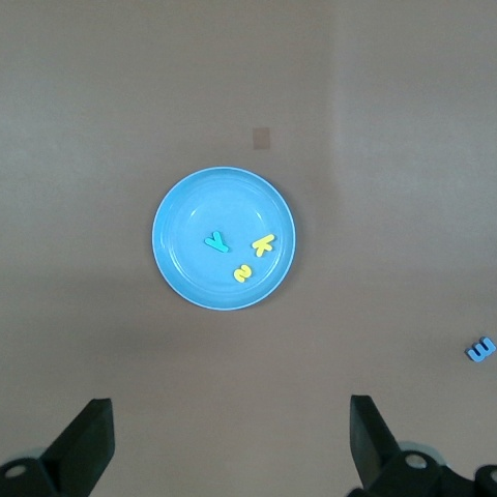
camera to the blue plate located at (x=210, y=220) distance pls Maybe 0.567m.
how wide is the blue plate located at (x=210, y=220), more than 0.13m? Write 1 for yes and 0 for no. 1
